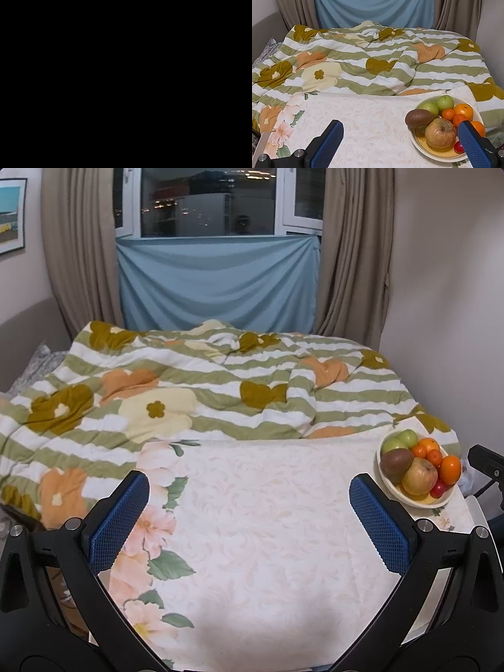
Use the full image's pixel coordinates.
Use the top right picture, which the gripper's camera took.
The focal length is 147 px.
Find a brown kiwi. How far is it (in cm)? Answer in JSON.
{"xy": [418, 118], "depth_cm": 31.0}
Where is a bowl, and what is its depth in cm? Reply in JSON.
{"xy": [443, 156], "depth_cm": 30.0}
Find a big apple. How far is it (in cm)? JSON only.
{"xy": [440, 132], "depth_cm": 28.5}
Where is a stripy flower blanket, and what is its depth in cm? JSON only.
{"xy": [363, 67], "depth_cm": 82.2}
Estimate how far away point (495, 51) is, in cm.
94.4
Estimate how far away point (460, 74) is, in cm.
80.5
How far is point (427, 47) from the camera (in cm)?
97.5
